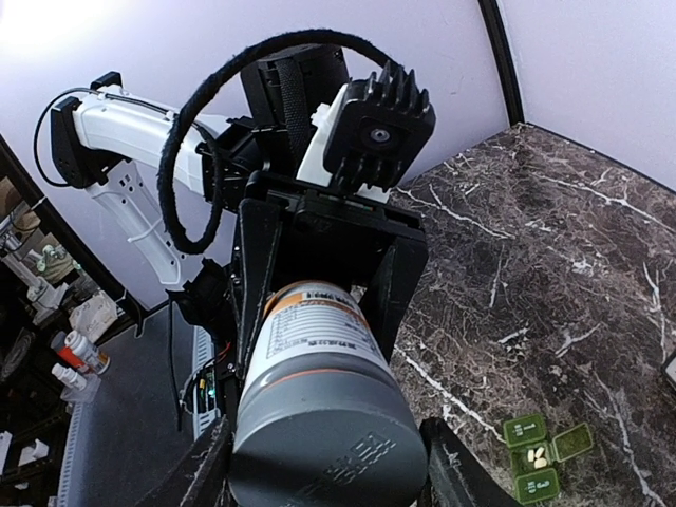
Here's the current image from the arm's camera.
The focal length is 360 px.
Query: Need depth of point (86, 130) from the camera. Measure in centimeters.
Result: 31.1
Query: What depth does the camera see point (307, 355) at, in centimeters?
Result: 9.1
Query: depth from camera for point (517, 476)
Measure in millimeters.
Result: 251
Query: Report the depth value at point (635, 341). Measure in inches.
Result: 11.7
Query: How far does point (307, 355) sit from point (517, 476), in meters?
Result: 0.293
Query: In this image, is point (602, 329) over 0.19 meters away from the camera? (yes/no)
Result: yes
